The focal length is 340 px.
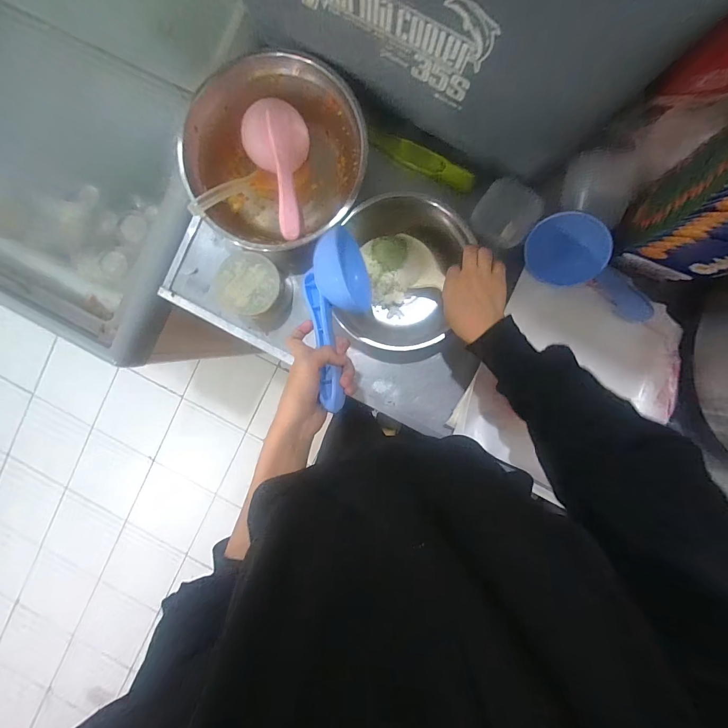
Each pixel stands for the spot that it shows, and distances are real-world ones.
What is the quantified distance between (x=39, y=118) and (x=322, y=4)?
0.682 m

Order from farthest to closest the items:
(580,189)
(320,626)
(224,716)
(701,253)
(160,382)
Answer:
(160,382), (580,189), (701,253), (320,626), (224,716)

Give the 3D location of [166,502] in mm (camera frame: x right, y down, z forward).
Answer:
(-891, 625, 1551)

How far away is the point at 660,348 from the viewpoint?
47.9 cm

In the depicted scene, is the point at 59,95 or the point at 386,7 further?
the point at 59,95

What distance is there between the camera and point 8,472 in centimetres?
156.2

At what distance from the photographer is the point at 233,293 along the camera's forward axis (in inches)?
18.86

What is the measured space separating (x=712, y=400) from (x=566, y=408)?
0.249m

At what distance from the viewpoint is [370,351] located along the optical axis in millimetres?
537

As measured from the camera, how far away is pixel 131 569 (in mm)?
1561

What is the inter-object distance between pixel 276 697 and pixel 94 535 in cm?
174.4

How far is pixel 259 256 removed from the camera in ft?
1.537

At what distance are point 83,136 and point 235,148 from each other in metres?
0.429

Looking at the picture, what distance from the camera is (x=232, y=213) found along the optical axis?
0.543 meters

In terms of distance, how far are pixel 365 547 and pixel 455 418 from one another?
224mm

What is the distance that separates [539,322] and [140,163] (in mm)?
886

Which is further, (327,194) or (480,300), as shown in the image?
(327,194)

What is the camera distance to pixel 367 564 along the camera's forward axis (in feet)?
1.107

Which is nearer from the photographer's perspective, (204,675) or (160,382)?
(204,675)

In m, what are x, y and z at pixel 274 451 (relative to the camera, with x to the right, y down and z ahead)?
(-0.085, 0.082, 0.325)

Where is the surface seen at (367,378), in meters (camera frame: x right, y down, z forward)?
(0.006, 0.023, 0.541)

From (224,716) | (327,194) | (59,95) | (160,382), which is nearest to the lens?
(224,716)

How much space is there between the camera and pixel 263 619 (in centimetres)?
28.2
